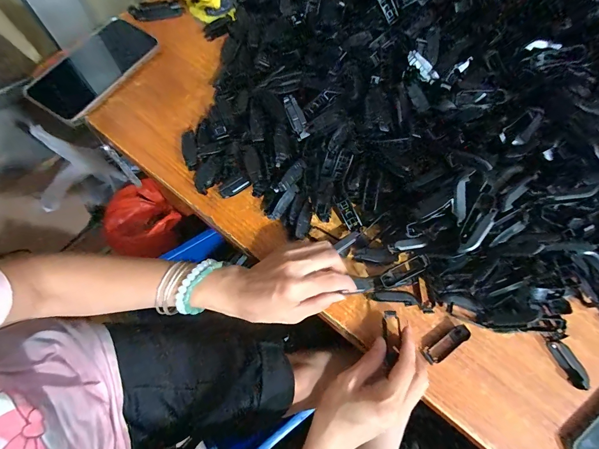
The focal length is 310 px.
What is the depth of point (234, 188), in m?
0.355
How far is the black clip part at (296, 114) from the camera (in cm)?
35.1
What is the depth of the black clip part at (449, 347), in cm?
33.1
